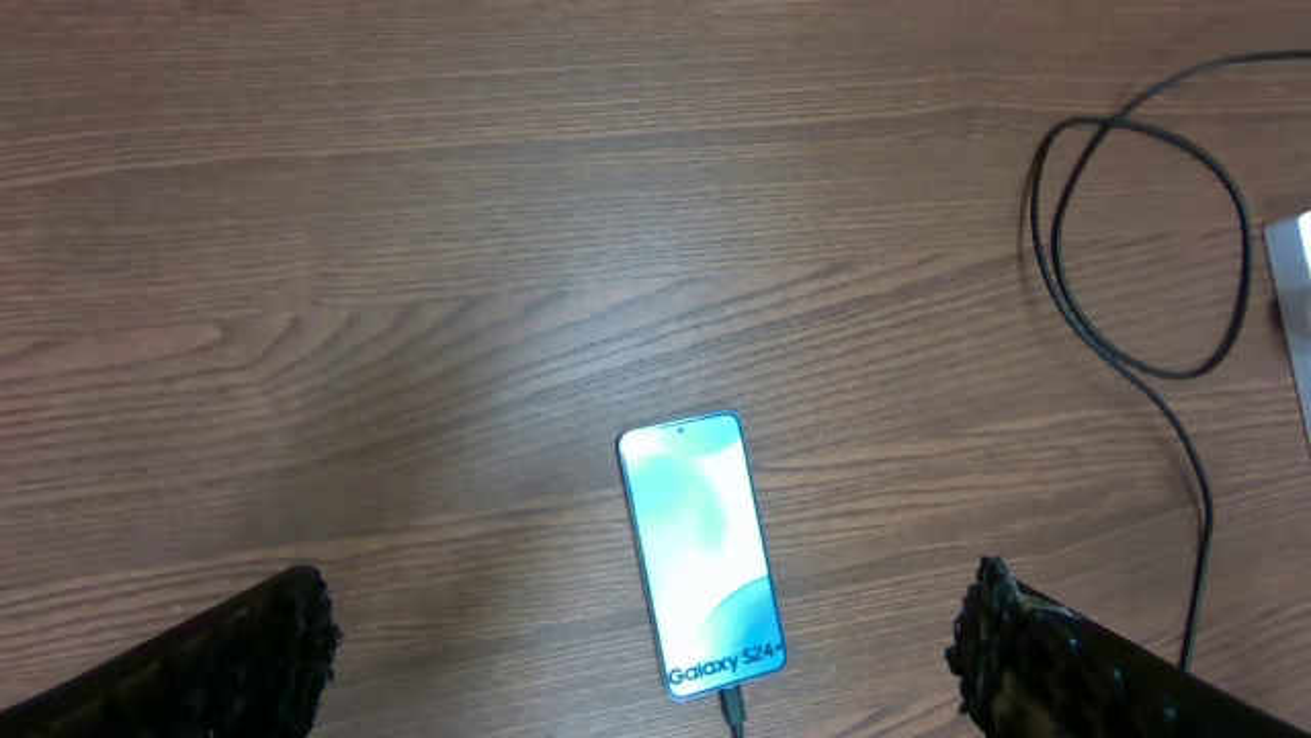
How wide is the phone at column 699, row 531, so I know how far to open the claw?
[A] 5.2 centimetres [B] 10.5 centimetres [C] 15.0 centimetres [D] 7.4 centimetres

D

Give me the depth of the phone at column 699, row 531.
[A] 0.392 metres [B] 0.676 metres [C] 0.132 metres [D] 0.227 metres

A

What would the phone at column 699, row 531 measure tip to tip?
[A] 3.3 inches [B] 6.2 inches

B

